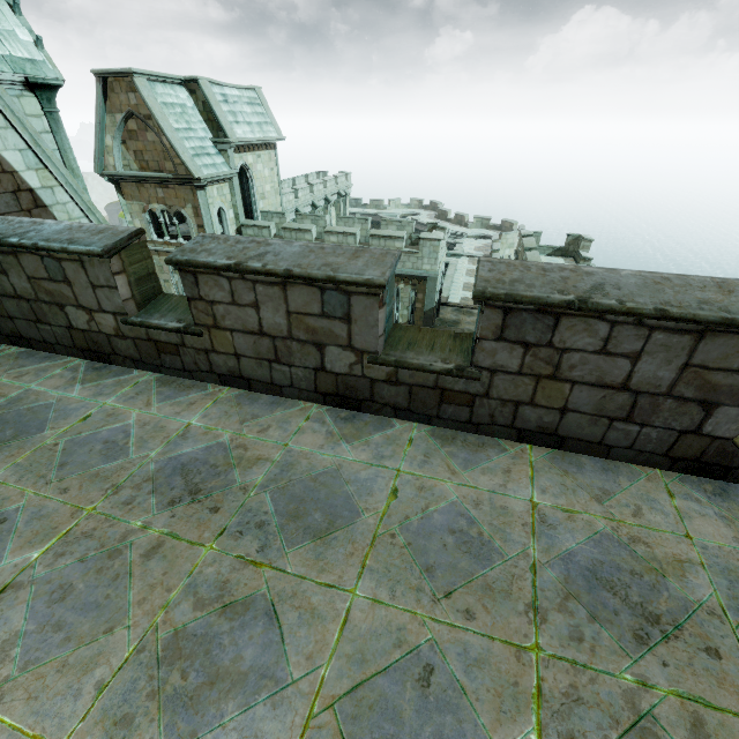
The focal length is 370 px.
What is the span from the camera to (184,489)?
134 inches

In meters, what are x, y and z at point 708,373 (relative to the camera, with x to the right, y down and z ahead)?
(2.79, 0.03, 3.05)

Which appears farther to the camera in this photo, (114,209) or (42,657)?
(114,209)

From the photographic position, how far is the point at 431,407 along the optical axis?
13.2 ft

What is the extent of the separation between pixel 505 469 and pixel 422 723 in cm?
212

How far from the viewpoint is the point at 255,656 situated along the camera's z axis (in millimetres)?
2338

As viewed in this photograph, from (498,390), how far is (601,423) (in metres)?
1.00

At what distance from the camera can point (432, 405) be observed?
158 inches

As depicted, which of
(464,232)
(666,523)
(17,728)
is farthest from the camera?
(464,232)

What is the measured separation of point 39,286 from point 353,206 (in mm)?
61109

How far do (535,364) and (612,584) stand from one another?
180cm

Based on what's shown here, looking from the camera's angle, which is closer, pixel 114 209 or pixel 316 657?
pixel 316 657

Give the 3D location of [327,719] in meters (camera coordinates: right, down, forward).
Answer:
(-0.24, 1.98, 2.09)

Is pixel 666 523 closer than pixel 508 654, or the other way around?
pixel 508 654

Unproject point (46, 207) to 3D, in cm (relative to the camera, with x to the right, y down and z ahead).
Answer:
(-648, -326, 742)

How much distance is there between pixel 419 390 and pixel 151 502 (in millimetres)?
2728

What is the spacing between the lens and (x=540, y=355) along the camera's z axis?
3.36m

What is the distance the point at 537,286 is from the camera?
10.5 feet

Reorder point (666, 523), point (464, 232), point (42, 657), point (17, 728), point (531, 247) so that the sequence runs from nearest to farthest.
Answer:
1. point (17, 728)
2. point (42, 657)
3. point (666, 523)
4. point (531, 247)
5. point (464, 232)

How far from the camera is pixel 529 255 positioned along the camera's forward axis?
61.5ft

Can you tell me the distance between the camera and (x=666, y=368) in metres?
3.12

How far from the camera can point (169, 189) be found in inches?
817

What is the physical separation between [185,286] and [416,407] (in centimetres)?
286
